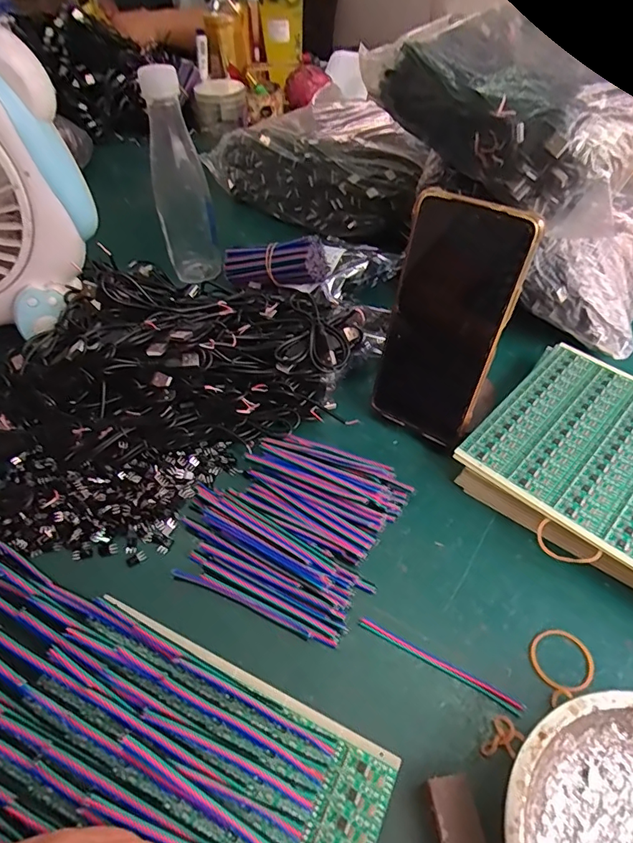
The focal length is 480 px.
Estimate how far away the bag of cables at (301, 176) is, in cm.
63.1
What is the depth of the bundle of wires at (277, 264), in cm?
48.9
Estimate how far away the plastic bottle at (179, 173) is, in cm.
49.0
